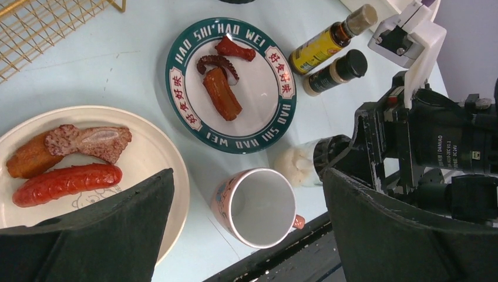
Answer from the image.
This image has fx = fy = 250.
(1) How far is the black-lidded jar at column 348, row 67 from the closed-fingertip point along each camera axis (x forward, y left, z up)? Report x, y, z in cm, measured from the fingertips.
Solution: (20.5, -13.9, 12.3)
